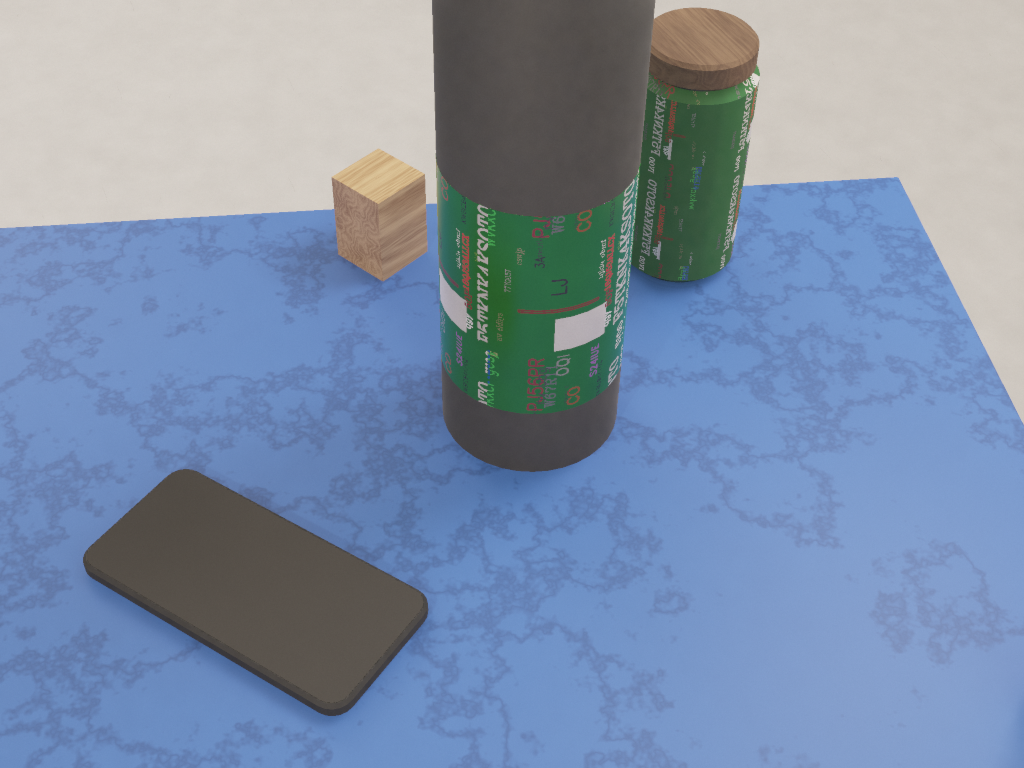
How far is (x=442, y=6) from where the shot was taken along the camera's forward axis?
557 millimetres

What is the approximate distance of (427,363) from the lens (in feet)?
2.48

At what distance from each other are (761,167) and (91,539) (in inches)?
76.29

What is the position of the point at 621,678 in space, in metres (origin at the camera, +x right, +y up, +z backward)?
(0.047, -0.125, -0.619)

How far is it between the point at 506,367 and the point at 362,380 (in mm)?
117

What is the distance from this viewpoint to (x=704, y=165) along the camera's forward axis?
74.3 cm

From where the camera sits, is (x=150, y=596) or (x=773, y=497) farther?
(x=773, y=497)

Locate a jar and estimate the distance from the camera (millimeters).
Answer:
(694, 142), 733 millimeters

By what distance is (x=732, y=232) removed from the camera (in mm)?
793

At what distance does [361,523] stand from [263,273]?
19.2cm

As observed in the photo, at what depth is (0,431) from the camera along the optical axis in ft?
2.35

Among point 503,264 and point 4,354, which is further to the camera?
point 4,354

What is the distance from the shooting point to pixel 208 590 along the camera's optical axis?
638 mm

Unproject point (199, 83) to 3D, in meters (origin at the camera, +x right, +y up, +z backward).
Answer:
(-0.561, 0.539, -2.610)

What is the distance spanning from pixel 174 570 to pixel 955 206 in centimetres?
198.3

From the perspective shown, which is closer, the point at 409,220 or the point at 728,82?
the point at 728,82

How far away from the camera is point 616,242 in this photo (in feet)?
2.05

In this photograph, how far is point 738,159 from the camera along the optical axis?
75.3 centimetres
